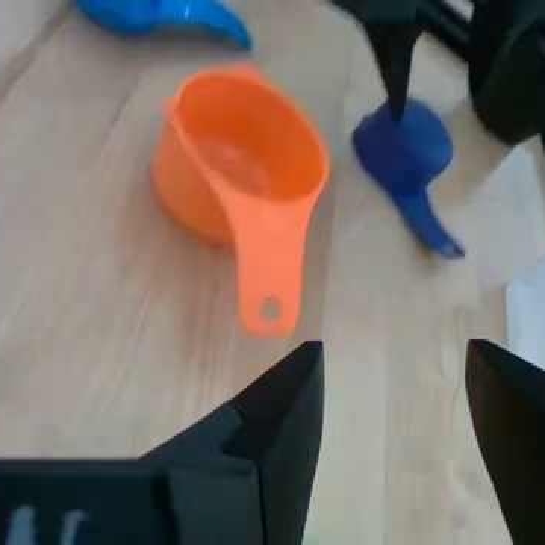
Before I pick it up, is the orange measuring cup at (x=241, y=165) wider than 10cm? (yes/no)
no

